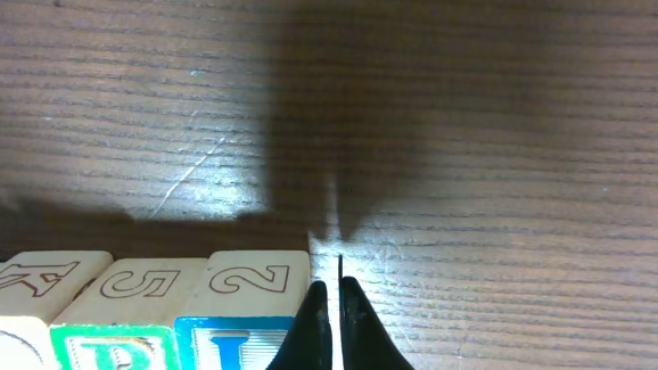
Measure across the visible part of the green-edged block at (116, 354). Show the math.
Actual size ~ 3.0 cm
Endpoints: (56, 354), (177, 354)
Size in pixels = 177 - 56 = 121 px
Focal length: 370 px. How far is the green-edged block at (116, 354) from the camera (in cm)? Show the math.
Depth = focal length * actual size / size in pixels = 370 * 3.0 / 121 = 9.2 cm
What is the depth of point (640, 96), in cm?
9.5
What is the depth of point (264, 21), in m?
0.09
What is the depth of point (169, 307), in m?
0.09
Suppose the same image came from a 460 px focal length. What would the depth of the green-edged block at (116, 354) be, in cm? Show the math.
Depth = focal length * actual size / size in pixels = 460 * 3.0 / 121 = 11.4 cm
